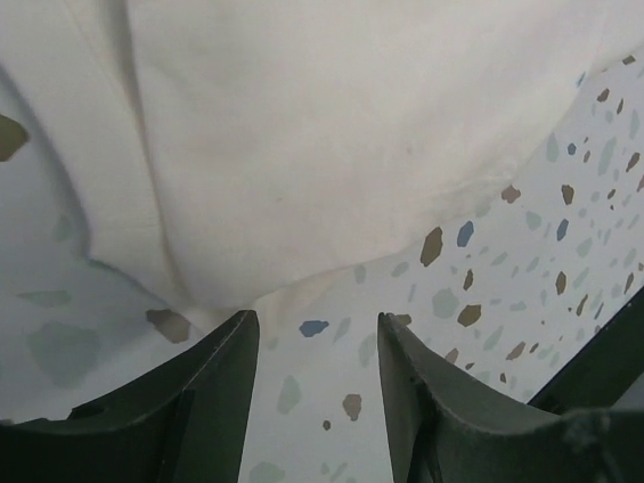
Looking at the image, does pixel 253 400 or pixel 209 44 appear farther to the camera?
pixel 253 400

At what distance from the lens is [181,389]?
3.34 inches

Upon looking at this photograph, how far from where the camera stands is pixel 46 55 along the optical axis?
5.34 inches

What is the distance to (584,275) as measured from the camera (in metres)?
0.339

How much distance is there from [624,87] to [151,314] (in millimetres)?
325

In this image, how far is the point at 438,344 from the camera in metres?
0.271

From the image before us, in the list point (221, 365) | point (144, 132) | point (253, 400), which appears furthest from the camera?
point (253, 400)

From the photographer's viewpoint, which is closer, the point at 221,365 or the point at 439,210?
the point at 221,365

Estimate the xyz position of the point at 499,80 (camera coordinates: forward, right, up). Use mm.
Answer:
(210, 85, 77)

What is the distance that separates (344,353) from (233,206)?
0.103 meters

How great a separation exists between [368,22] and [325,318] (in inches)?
5.32

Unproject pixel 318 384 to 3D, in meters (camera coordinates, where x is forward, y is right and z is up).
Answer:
(0.230, -0.002, -0.074)

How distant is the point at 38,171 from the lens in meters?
0.143

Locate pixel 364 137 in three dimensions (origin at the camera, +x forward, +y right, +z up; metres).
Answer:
(0.197, 0.019, 0.046)

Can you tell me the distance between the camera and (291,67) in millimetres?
174

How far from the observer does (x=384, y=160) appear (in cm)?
19.8

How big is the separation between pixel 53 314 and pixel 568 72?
25.3 cm

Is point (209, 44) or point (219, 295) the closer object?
point (209, 44)

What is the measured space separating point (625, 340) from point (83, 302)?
0.454m

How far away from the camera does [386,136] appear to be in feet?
0.653

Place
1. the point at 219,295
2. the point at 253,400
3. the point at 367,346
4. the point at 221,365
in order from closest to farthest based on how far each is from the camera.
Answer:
the point at 221,365 < the point at 219,295 < the point at 253,400 < the point at 367,346

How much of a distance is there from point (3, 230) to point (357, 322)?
0.507ft

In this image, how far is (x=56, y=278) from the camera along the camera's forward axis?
154 millimetres
